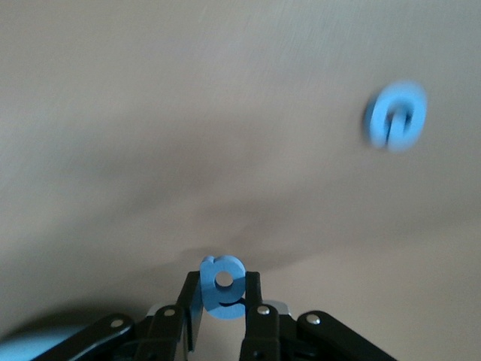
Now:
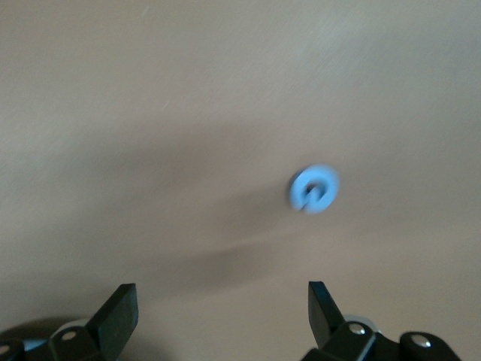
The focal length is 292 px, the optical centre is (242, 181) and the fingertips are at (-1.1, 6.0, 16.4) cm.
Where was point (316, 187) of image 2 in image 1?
[399, 112]
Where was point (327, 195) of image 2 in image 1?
[414, 119]
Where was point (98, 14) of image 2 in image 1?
out of view
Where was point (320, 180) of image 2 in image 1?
[403, 102]
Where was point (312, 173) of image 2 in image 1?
[391, 95]
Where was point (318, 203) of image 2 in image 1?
[405, 133]
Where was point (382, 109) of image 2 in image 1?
out of view
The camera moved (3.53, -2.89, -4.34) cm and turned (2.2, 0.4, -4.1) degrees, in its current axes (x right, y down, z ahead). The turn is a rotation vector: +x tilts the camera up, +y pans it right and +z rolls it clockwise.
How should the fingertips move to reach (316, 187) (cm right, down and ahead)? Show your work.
Same point in image 1: (399, 112)
Lens distortion: small
Corrected for the turn = (399, 112) rotated by (-2.2, -0.4, 4.1) degrees = (399, 135)
Parallax in x = 399 − 316 = 83 px
Pixels from centre = 399 − 242 = 157 px
Depth = (focal length × move right − pixels from centre × move ahead) / parallax = (292 × 3.53 − 157 × (-4.34)) / 83 = (1030.76 − (-681.38)) / 83 = 1712.14 / 83 = 20.6 cm
Right of the camera = (x − centre x) × depth / focal length = (316 − 242) × 20.6 / 292 = 5.2 cm
Down from the camera = (y − centre y) × depth / focal length = (187 − 181) × 20.6 / 292 = 0.4 cm
Offset = (right, down, depth) − fingertips = (5.2, 0.4, 20.6) − (-1.1, 6.0, 16.4) = (6.3, -5.6, 4.2) cm
Is that point where the fingertips would close? no
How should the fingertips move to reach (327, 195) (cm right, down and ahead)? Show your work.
Same point in image 1: (414, 119)
Lens distortion: small
Corrected for the turn = (414, 119) rotated by (-2.2, -0.4, 4.1) degrees = (414, 143)
Parallax in x = 414 − 327 = 87 px
Pixels from centre = 414 − 242 = 172 px
Depth = (focal length × move right − pixels from centre × move ahead) / parallax = (292 × 3.53 − 172 × (-4.34)) / 87 = (1030.76 − (-746.48)) / 87 = 1777.24 / 87 = 20.4 cm
Right of the camera = (x − centre x) × depth / focal length = (327 − 242) × 20.4 / 292 = 5.9 cm
Down from the camera = (y − centre y) × depth / focal length = (195 − 181) × 20.4 / 292 = 1.0 cm
Offset = (right, down, depth) − fingertips = (5.9, 1.0, 20.4) − (-1.1, 6.0, 16.4) = (7.0, -5.0, 4.0) cm
Is that point where the fingertips would close? no
